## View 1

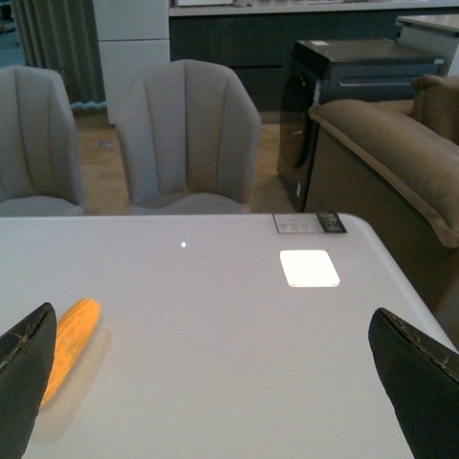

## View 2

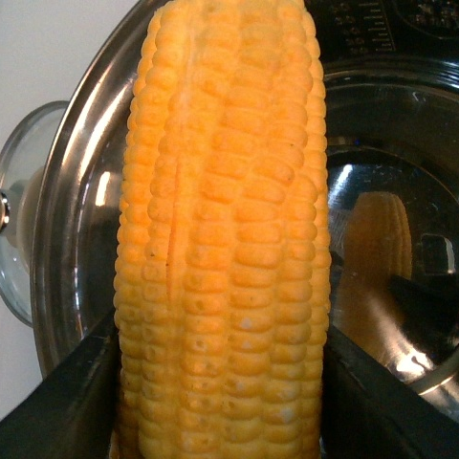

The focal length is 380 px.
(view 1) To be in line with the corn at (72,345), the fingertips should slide 14 cm to the left.
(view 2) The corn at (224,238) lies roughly 4 cm from the fingertips.
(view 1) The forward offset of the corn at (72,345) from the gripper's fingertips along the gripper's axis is 26 cm.
